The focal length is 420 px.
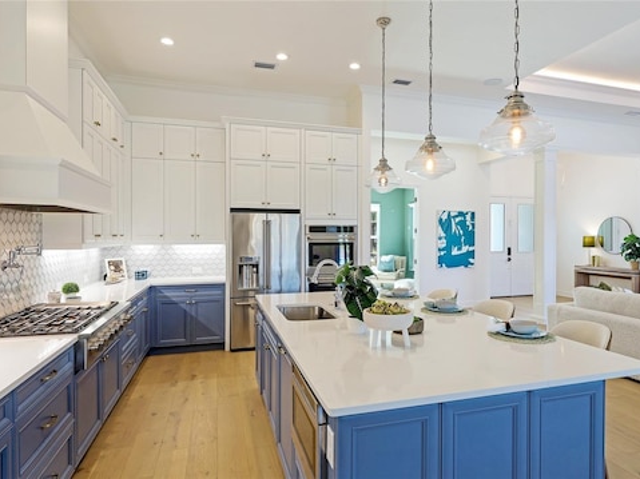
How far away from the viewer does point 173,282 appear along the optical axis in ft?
16.6

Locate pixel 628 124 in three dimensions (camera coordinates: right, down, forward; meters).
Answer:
(4.87, -1.81, 6.17)

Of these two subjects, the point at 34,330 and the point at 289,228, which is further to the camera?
the point at 289,228

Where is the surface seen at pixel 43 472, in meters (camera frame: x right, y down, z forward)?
(-1.29, 1.10, 2.08)

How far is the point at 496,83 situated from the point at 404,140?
9.56ft

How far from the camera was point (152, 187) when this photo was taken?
5.05 metres

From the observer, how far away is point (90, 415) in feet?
9.14

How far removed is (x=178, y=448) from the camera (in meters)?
2.87

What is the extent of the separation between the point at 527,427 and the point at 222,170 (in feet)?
14.7

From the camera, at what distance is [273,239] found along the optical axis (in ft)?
16.5

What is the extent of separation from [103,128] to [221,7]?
1.63 metres

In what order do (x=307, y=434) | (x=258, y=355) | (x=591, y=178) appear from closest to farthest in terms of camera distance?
(x=307, y=434) < (x=258, y=355) < (x=591, y=178)

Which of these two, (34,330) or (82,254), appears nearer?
(34,330)

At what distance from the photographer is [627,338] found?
3.60 metres

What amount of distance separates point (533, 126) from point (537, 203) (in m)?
4.23

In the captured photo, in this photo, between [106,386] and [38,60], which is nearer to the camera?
[38,60]

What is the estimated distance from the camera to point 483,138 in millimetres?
2486

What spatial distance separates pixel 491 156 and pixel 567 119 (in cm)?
182

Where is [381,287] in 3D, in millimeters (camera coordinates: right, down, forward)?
(571, 441, 3786)

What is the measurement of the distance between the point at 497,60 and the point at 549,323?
2921 mm

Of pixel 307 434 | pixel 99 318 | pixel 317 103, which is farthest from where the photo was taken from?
pixel 317 103

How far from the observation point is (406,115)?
5268 millimetres

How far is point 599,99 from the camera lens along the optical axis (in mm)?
5310
